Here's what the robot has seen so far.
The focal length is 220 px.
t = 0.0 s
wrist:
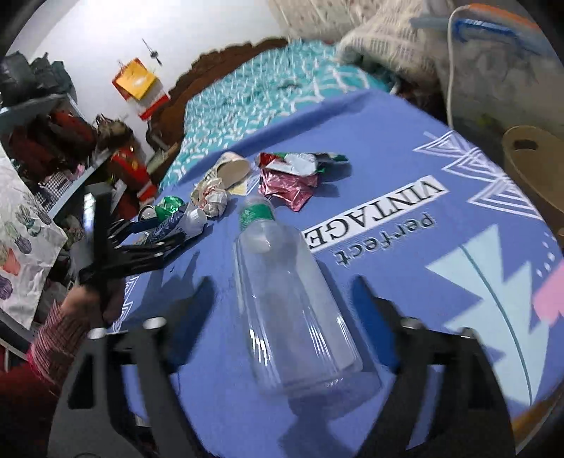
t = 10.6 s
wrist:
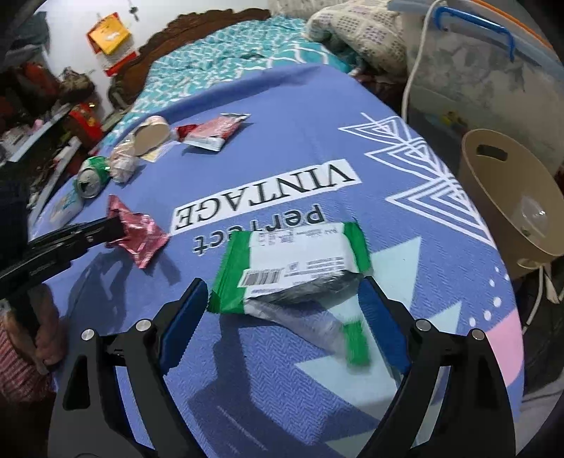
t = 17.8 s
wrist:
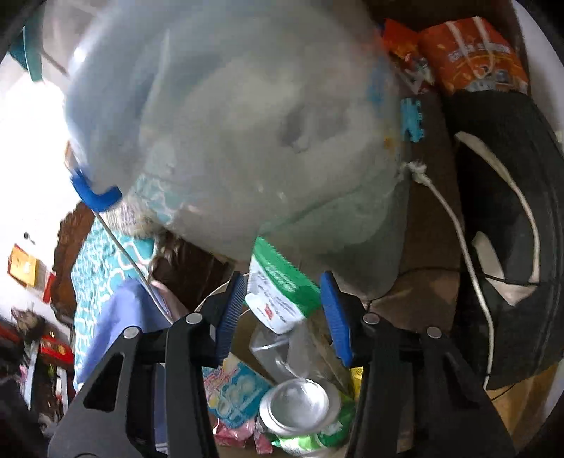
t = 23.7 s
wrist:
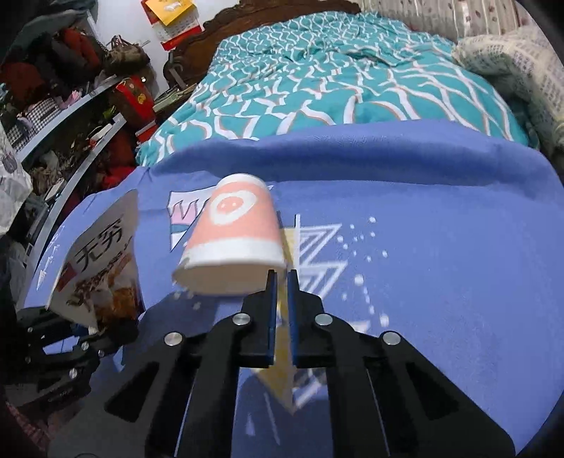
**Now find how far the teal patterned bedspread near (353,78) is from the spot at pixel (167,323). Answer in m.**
0.59 m

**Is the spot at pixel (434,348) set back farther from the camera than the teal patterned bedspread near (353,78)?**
no

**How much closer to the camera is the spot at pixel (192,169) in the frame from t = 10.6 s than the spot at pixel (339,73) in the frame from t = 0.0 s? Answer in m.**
0.34 m

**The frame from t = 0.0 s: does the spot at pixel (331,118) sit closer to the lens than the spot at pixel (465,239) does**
no

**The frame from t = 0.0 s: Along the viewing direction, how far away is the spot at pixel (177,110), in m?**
1.78 m

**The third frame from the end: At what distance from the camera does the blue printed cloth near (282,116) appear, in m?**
0.28 m

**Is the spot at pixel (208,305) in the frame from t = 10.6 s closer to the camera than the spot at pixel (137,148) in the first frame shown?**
yes

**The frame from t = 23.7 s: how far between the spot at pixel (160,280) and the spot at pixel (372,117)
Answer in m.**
0.30 m

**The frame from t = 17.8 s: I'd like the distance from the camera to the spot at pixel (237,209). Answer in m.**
0.15 m

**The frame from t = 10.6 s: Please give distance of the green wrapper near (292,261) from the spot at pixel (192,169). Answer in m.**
0.18 m

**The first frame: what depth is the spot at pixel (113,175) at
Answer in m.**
1.57 m

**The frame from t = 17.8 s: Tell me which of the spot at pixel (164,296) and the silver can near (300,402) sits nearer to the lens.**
the silver can near (300,402)

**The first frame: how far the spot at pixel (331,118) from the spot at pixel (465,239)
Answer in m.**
0.39 m

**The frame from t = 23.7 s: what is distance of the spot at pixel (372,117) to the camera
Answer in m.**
0.23 m

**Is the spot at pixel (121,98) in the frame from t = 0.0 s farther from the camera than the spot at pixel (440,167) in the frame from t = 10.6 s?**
yes

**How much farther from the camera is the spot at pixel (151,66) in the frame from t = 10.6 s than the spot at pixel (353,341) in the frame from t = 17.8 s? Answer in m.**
1.26 m

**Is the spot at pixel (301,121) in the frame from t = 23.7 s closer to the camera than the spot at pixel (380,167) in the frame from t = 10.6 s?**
no

